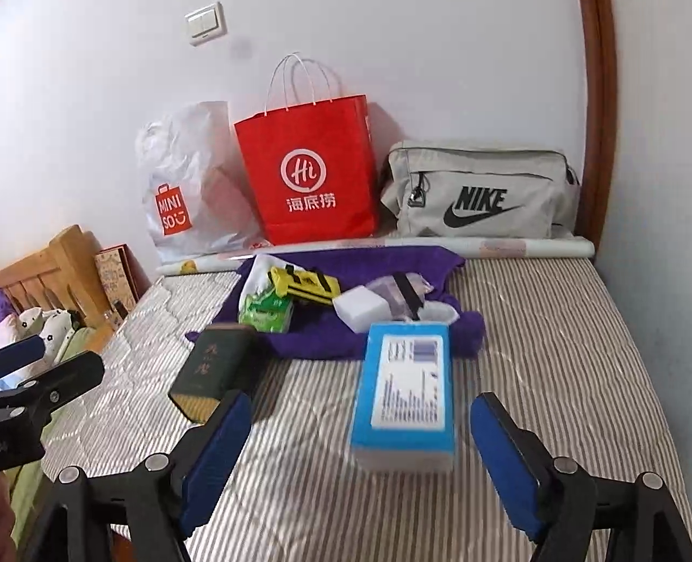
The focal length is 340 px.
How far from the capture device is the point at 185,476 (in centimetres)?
6.6

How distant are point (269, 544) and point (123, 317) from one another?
0.832 m

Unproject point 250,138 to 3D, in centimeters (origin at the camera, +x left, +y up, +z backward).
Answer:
(17.8, 26.5, -56.5)

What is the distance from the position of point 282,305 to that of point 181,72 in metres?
0.609

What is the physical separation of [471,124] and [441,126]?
2.44 inches

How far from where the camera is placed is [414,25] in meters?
0.499

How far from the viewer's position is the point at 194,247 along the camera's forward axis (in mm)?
644

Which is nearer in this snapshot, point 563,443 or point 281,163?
point 563,443

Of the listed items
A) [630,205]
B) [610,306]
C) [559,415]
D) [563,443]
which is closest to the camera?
[563,443]

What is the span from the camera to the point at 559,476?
6.0cm

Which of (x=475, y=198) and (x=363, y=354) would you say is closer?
(x=363, y=354)

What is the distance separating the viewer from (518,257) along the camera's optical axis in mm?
533

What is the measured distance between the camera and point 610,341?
352 mm

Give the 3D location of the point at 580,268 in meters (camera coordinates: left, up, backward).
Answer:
(-0.415, 0.031, -0.490)

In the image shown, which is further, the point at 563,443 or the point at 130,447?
the point at 130,447

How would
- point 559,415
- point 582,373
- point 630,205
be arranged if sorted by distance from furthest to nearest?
point 630,205 > point 582,373 > point 559,415

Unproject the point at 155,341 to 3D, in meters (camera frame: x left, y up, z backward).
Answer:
(0.337, -0.100, -0.514)

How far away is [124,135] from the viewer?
0.686 metres

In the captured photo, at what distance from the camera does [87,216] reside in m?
0.842

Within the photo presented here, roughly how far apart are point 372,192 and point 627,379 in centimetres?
53.0

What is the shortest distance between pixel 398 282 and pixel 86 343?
3.387 feet

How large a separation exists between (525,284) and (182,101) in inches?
31.72

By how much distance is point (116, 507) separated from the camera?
5.5 cm
